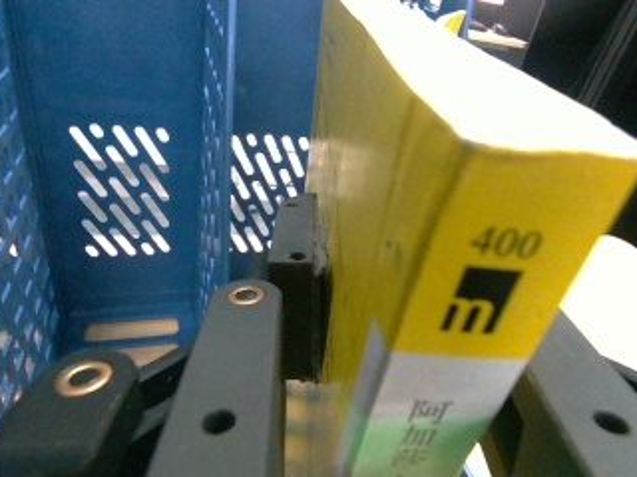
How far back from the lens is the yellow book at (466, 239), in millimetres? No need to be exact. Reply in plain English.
In camera coordinates, the yellow book at (466, 239) has a depth of 42 mm.
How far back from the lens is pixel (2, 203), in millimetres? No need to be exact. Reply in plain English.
In camera coordinates, pixel (2, 203) has a depth of 176 mm.
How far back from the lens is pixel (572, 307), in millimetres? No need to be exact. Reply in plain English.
In camera coordinates, pixel (572, 307) has a depth of 407 mm.
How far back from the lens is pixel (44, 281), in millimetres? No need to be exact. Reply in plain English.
In camera coordinates, pixel (44, 281) has a depth of 237 mm.
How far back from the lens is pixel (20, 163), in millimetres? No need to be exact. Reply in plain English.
In camera coordinates, pixel (20, 163) has a depth of 199 mm.
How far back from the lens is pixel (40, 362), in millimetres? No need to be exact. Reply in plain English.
In camera coordinates, pixel (40, 362) has a depth of 231 mm.
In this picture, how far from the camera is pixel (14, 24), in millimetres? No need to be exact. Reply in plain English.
Measured from the camera, pixel (14, 24) is 190 mm away.
